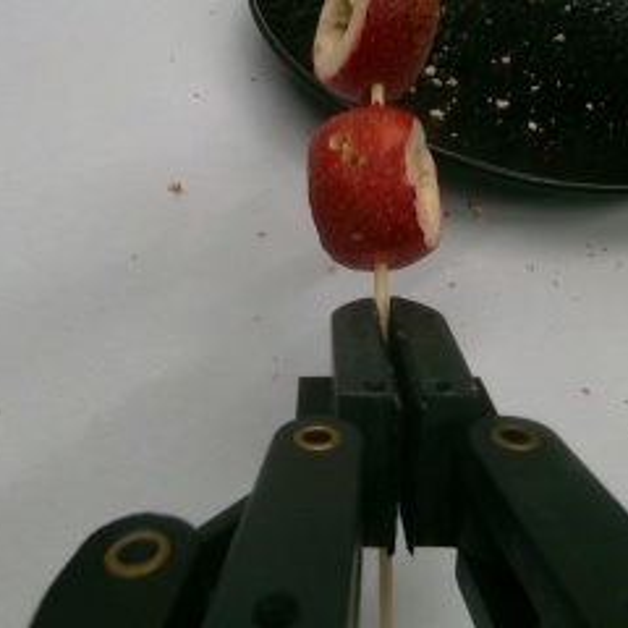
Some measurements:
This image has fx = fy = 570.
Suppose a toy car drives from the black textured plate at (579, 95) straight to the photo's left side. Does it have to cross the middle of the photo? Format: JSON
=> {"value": "yes"}
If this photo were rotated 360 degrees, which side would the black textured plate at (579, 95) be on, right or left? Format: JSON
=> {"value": "right"}
